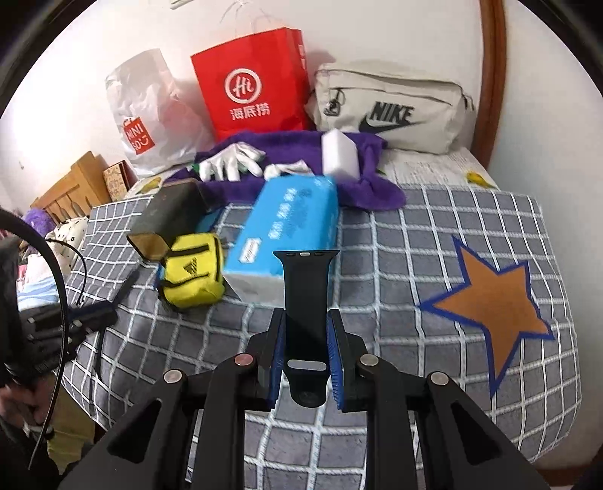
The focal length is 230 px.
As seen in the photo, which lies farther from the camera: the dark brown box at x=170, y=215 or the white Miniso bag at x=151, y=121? The white Miniso bag is farther.
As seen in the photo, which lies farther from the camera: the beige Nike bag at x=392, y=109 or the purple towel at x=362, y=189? The beige Nike bag is farther.
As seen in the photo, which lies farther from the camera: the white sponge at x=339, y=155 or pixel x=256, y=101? Pixel x=256, y=101 is farther.
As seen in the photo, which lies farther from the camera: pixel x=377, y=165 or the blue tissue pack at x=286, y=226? Pixel x=377, y=165 is farther.
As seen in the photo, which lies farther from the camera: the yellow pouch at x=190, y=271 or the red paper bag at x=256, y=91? The red paper bag is farther.
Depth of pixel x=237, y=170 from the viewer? 38.2 cm or so.
